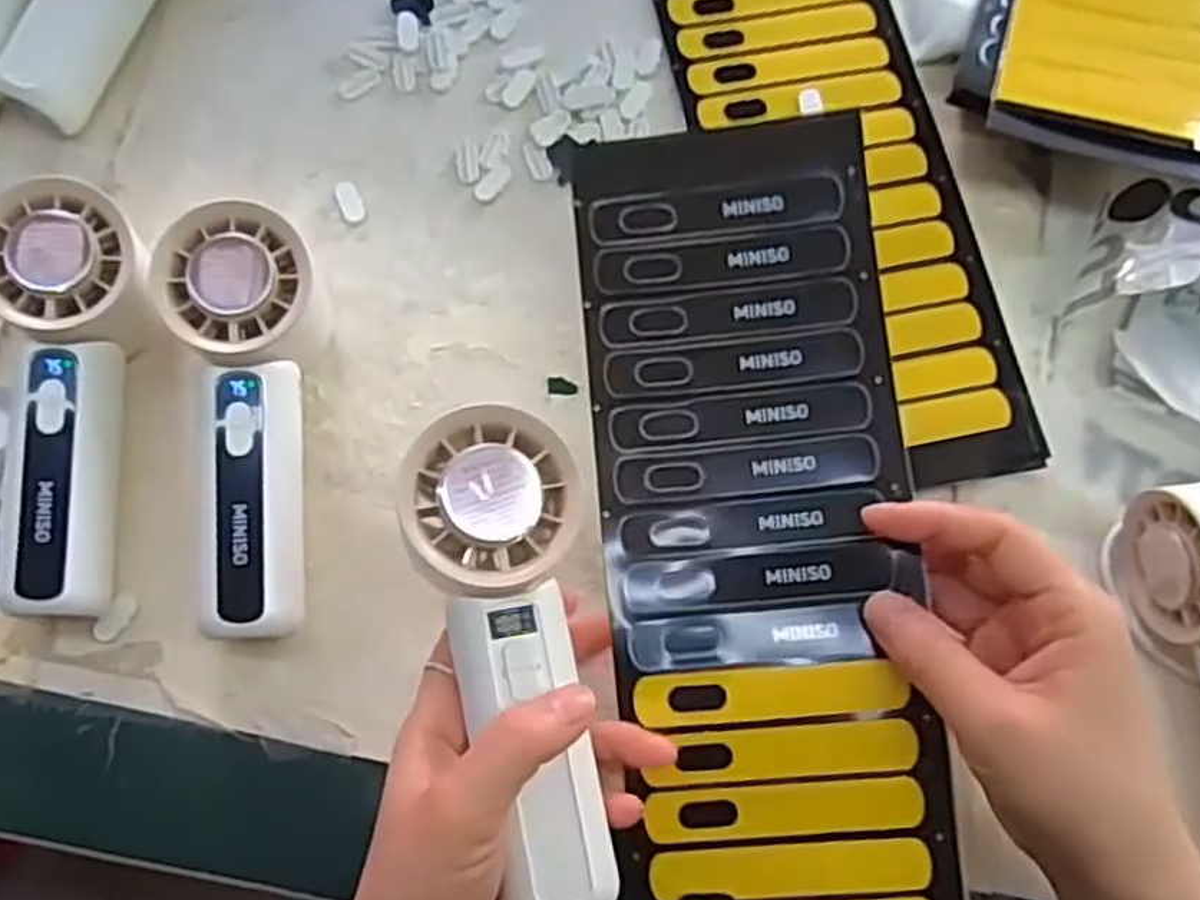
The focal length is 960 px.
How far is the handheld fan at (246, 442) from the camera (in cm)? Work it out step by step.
Edge pixels: (224, 199), (287, 636)
True size ≈ 16.6 cm
Size in the image = √((287 − 224)² + (636 − 199)²) = 442 px
Distance = focal length × true size ÷ size in the image = 960 × 16.6 ÷ 442 = 36.1 cm
